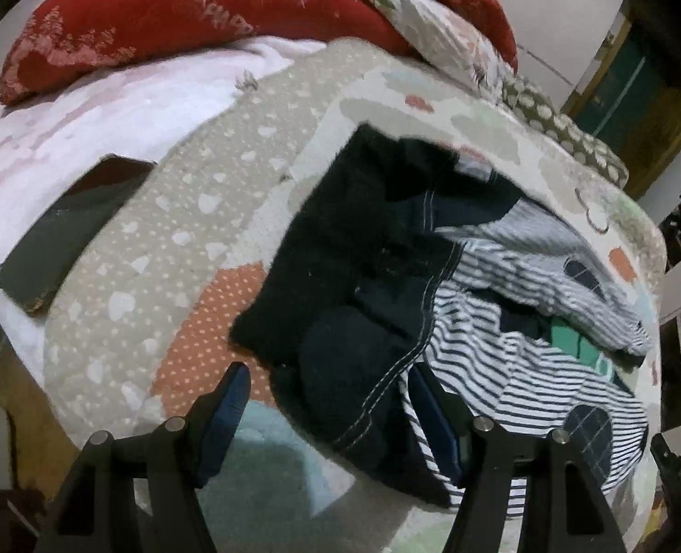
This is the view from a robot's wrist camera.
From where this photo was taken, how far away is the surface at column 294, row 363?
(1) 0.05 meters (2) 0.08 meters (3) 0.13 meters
(3)
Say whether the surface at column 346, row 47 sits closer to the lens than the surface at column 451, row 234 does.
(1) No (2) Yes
(1)
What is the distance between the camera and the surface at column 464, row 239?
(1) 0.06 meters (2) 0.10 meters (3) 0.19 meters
(3)
